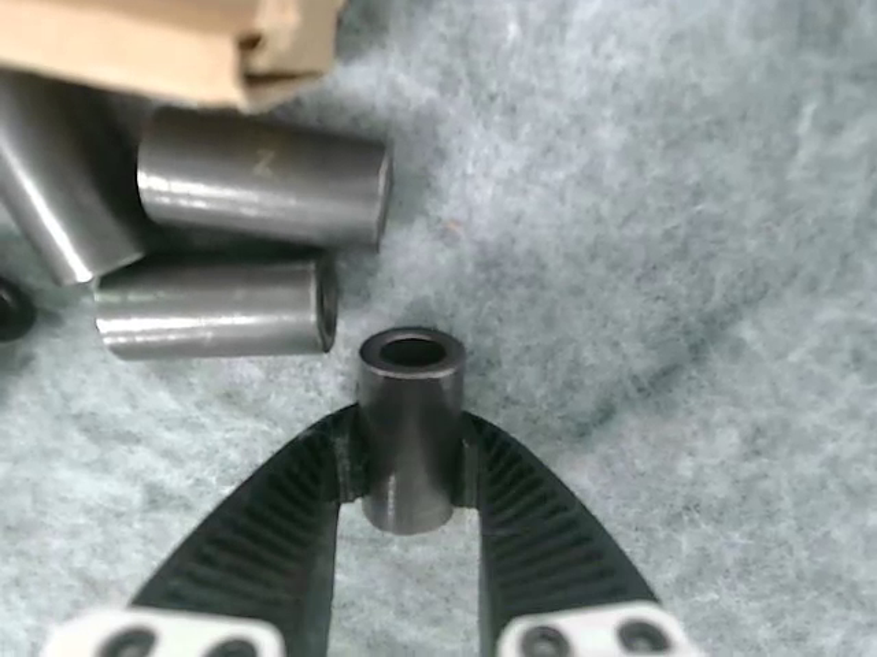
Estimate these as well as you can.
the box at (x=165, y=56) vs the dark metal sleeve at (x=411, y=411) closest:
the box
